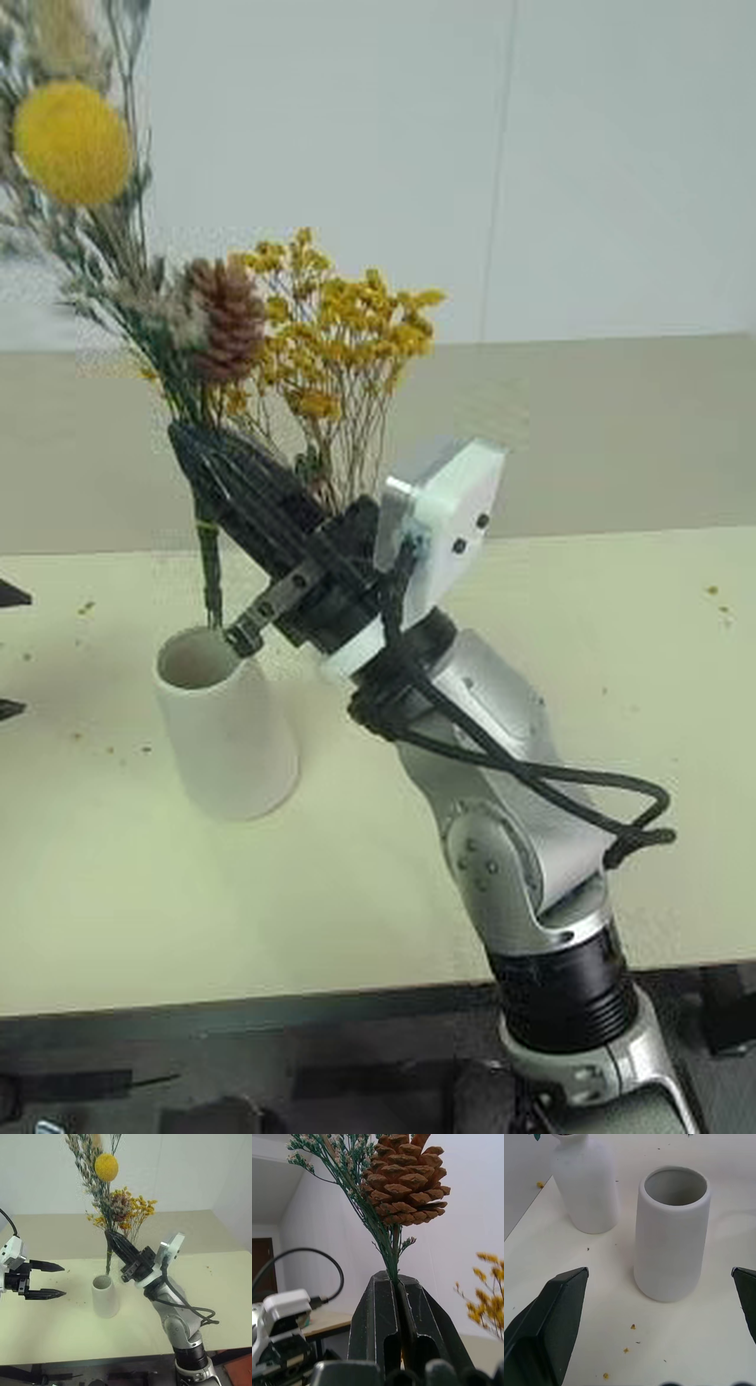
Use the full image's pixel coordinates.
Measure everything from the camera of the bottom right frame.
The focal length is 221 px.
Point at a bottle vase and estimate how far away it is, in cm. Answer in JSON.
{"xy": [585, 1185], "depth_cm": 25.8}
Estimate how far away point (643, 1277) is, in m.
0.23
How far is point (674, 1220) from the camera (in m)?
0.17
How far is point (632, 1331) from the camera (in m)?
0.24
